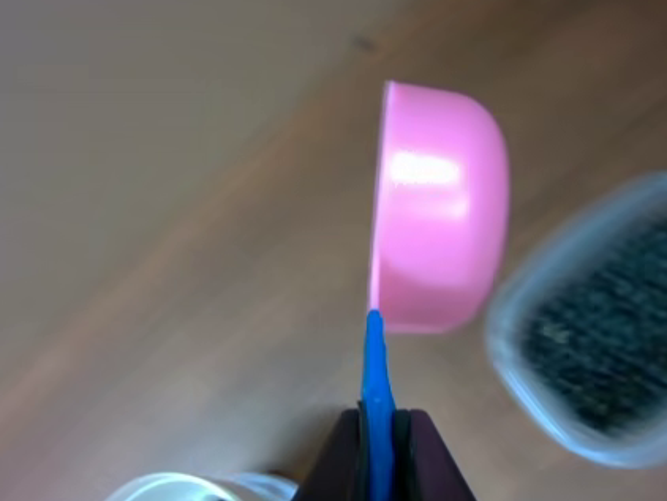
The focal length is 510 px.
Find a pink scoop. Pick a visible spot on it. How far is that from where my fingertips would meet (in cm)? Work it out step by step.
Where the fingertips would meet: pixel (385, 435), depth ~ 9.5 cm
Pink scoop: pixel (443, 155), depth ~ 12.7 cm
Ahead = object depth - fingertip depth = 12.7 - 9.5 = 3.2 cm
Right of the fingertips ~ 1.4 cm
Down from the fingertips ~ -5.8 cm
Total distance = sqrt(ahead**2 + right**2 + down**2) = sqrt(3.2**2 + 1.4**2 + (-5.8)**2) = 6.8 cm
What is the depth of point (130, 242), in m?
0.513
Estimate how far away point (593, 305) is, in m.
0.316
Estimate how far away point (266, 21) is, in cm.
42.1
